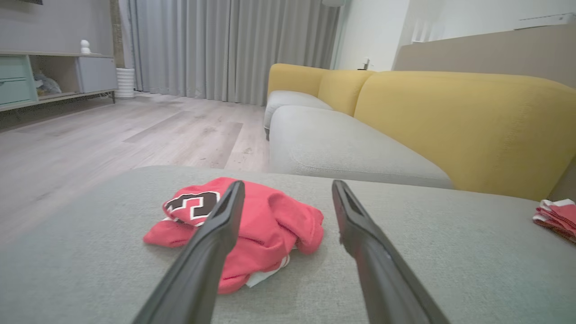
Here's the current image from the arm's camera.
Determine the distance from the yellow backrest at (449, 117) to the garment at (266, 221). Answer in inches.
about 34.8 in
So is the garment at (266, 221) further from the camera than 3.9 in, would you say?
yes
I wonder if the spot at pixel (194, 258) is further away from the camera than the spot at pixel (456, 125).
no
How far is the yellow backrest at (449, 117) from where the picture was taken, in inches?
about 31.1 in
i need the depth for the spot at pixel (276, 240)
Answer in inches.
about 7.7 in
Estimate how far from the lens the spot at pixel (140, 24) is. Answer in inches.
about 116.9 in
